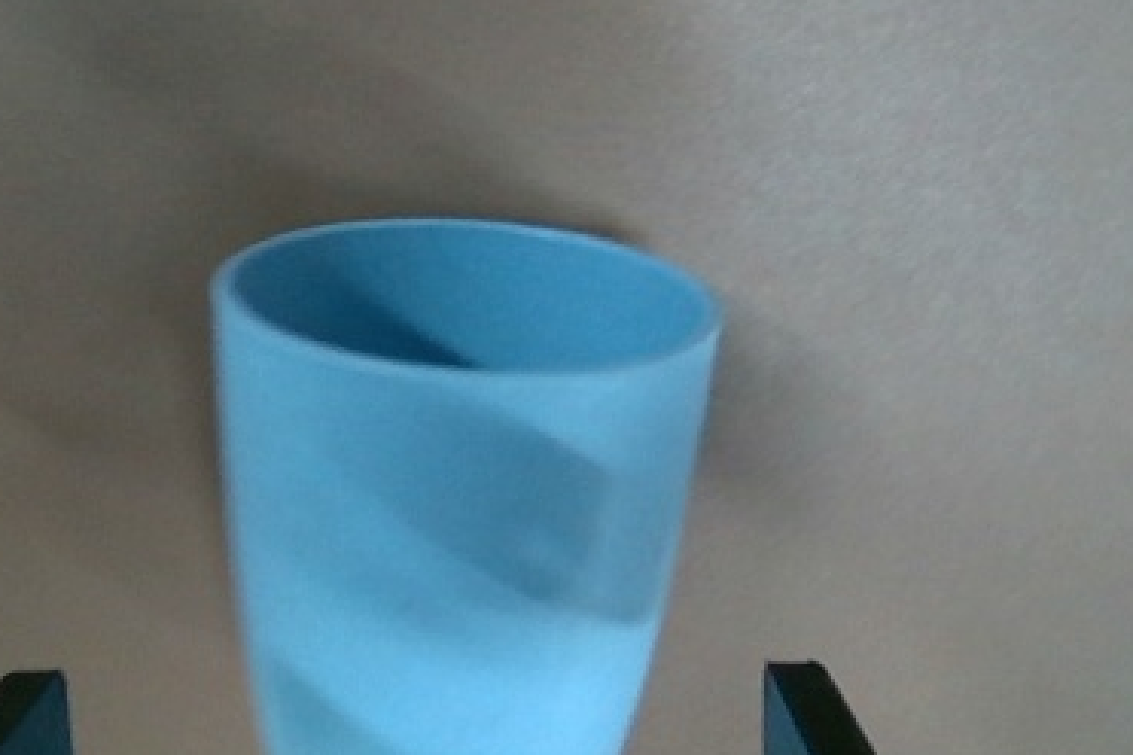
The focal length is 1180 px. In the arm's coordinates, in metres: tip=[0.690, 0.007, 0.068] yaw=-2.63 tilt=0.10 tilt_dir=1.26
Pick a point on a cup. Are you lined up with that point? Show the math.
Cup: pixel (464, 564)
Where the gripper would land: (420, 689)
Error right in the picture ≈ 0.007 m
Error up in the picture ≈ 0.023 m
Picture right, in the arm's axes = (cos(yaw), sin(yaw)) = (cos(-2.63), sin(-2.63)) = (-0.872, -0.490)
Picture up, in the arm's axes = (-sin(yaw), cos(yaw)) = (0.490, -0.872)
Move = error right × picture right + error up × picture up = 0.007 × (-0.872, -0.490) + 0.023 × (0.490, -0.872) = (0.005, -0.023) m
Goal = tip + move = (0.690, 0.007) + (0.005, -0.023) = (0.695, -0.016) m
Length of the move = √(0.005² + (-0.023)²) = 0.024 m
Lined up (within 0.02 m)? 0.024 ≥ 0.02, so no
